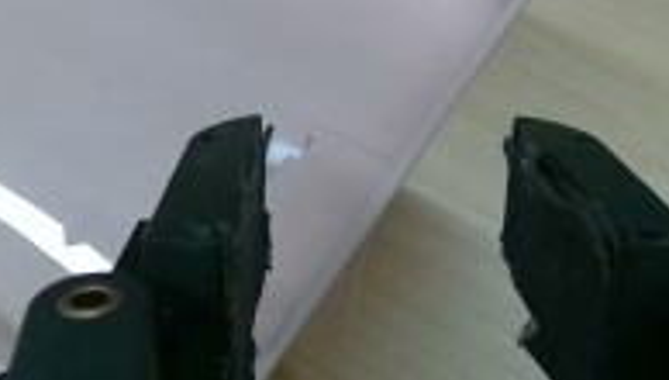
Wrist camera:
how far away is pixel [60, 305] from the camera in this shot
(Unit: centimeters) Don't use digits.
Seven centimetres.
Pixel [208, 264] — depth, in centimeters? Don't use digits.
Seven centimetres.
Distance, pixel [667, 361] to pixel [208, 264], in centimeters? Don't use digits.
Five centimetres.
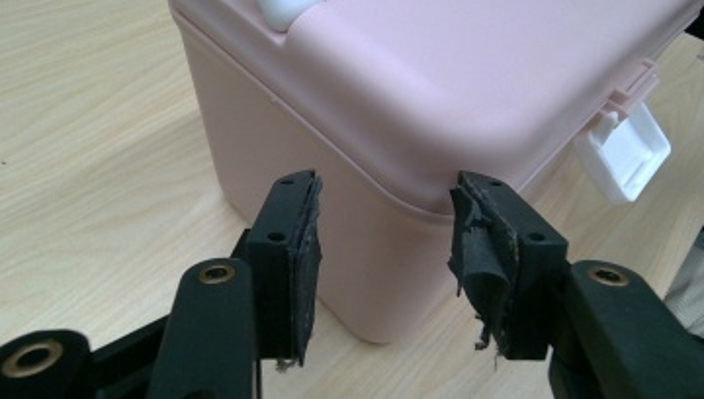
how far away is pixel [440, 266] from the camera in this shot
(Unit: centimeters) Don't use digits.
Sixteen centimetres.
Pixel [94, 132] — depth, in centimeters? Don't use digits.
Twenty-nine centimetres.
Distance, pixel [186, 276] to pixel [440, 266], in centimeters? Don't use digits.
Eleven centimetres.
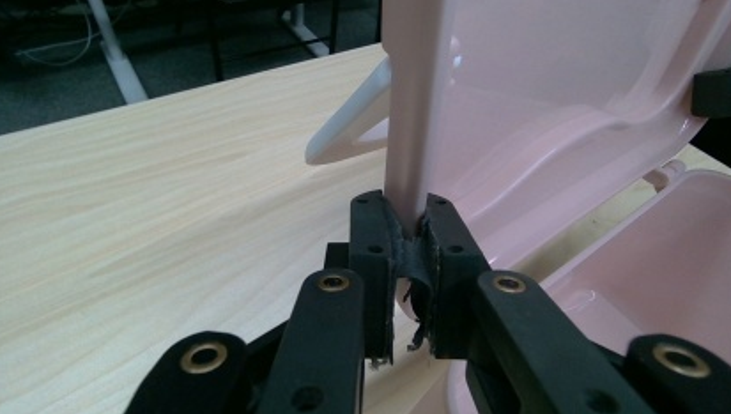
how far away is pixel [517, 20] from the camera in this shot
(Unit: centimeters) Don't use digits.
Fourteen centimetres.
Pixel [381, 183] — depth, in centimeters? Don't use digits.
Thirty-five centimetres.
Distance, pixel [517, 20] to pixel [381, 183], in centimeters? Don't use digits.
Twenty-two centimetres.
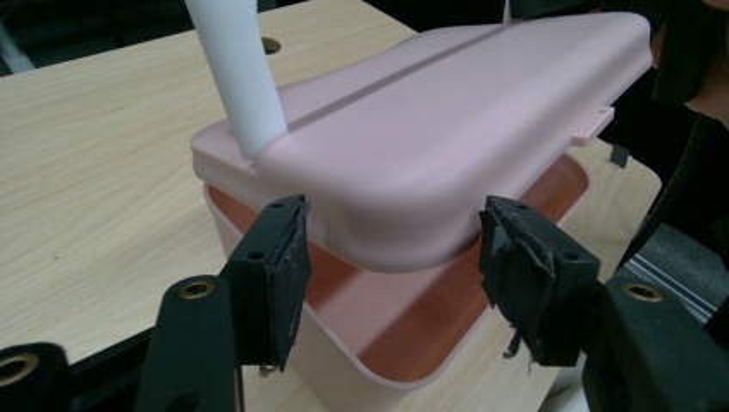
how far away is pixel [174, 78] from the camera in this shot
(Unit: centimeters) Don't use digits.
Forty-five centimetres.
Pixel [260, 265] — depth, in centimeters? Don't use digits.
Seven centimetres.
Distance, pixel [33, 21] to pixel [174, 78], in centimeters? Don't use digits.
One hundred sixty-two centimetres.
